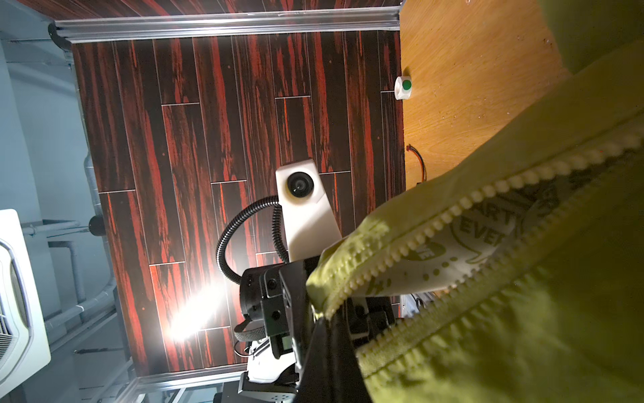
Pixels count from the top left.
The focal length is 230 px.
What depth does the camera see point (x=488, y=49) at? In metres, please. 0.342
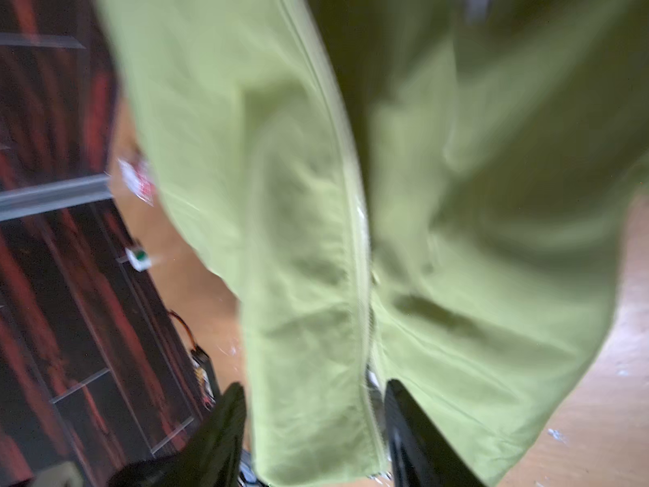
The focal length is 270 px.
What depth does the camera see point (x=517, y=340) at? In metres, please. 0.130
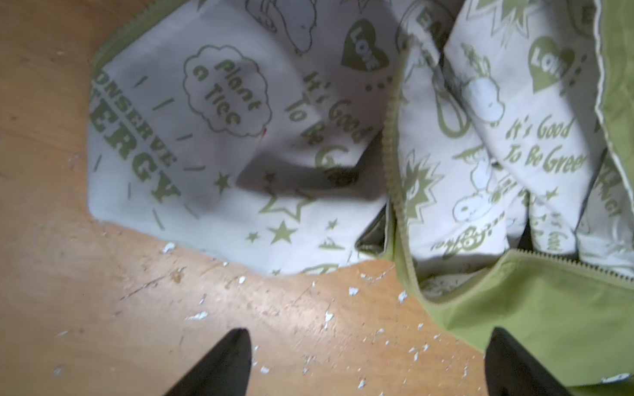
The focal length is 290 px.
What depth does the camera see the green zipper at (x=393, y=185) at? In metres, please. 0.122
